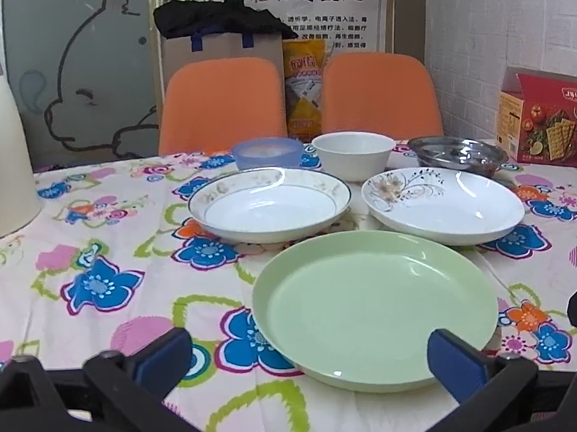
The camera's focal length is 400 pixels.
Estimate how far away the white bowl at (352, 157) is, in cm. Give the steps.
True span ≈ 9.1 cm
Opposite edges: (319, 157), (389, 157)
Apparent span = 389 − 319 = 70 px
Distance from the camera = focal length × true span / apparent span = 400 × 9.1 / 70 = 52.0 cm
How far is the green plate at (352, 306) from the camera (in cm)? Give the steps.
True span ≈ 17.4 cm
Opposite edges: (252, 311), (497, 311)
Apparent span = 497 − 252 = 245 px
Distance from the camera = focal length × true span / apparent span = 400 × 17.4 / 245 = 28.4 cm
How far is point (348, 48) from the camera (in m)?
1.47
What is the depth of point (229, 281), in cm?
33.1
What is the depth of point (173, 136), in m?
1.04
